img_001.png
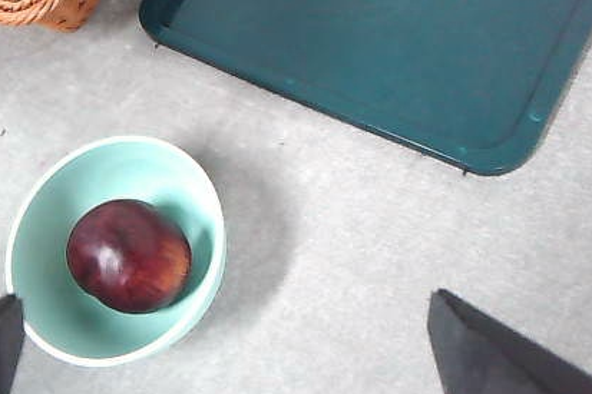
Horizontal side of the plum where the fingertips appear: right
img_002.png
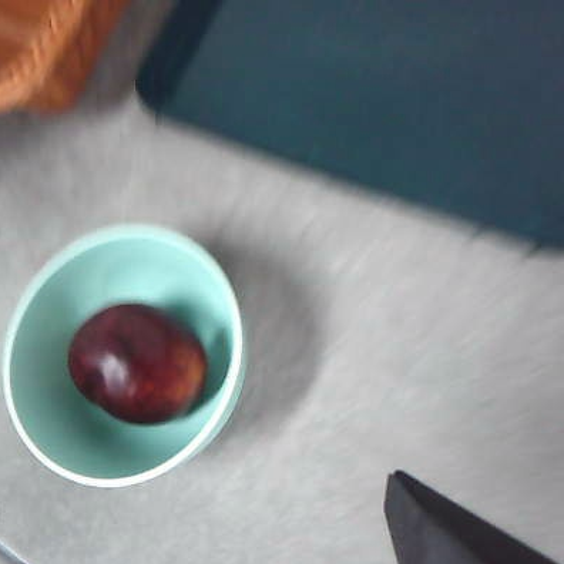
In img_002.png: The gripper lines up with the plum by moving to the left.
